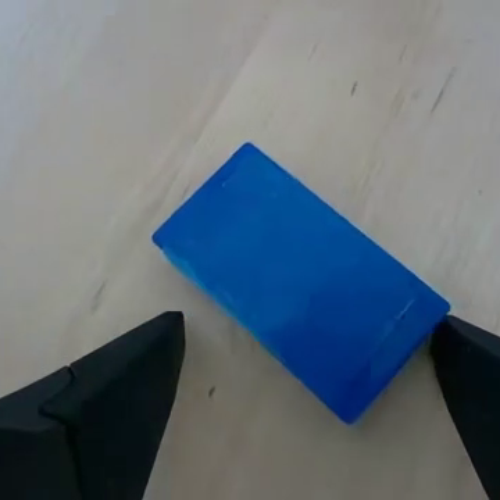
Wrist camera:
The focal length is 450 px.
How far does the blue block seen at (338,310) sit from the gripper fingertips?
17 millimeters

